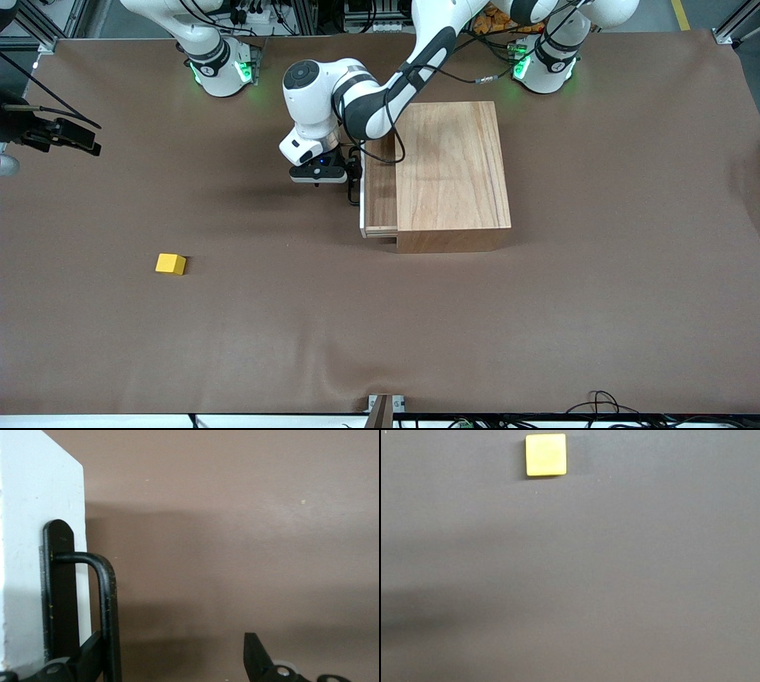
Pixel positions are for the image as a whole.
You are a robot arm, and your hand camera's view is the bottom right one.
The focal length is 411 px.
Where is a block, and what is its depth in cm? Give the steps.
Location: (545, 454)
Opposite edges: (545, 433), (545, 477)
Span in the image = 477 - 433 = 44 px
Physical span ≈ 5.4 cm
Depth = focal length × physical span / span in the image = 411 × 5.4 / 44 = 50.4 cm
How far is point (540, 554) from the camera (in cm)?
59.5
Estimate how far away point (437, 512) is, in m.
0.580
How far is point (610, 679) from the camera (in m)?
0.645
